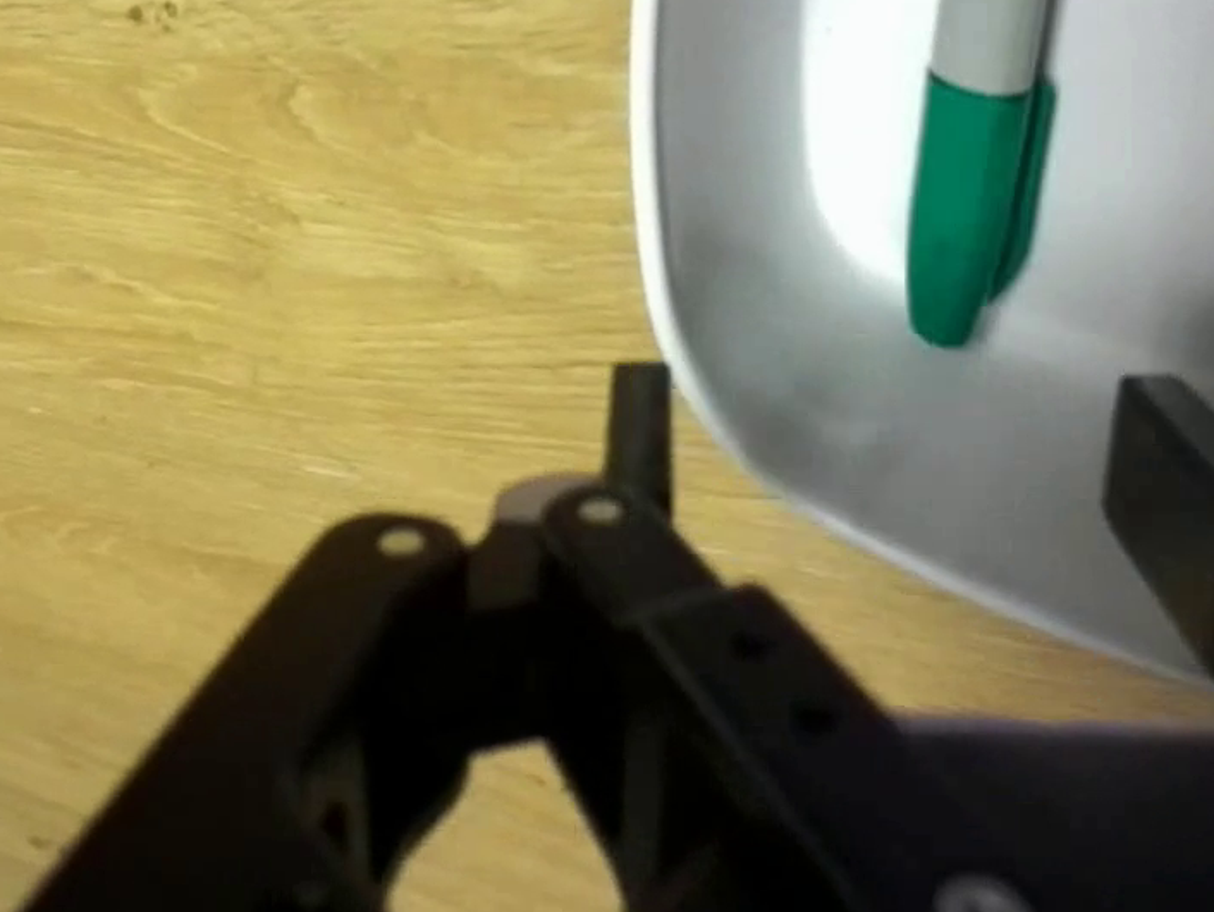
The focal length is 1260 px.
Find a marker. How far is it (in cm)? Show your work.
Position in the image: (989, 12)
Opposite edges: (935, 12), (1049, 28)
Span in pixels = √((1049 - 935)² + (28 - 12)²) = 115 px
Real span ≈ 1.9 cm
Distance = focal length × real span / span in pixels = 1260 × 1.9 / 115 = 20.8 cm
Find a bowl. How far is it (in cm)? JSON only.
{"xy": [714, 133], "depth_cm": 20.5}
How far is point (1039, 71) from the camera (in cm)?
21.9
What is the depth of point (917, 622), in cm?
30.5
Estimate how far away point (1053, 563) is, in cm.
19.7
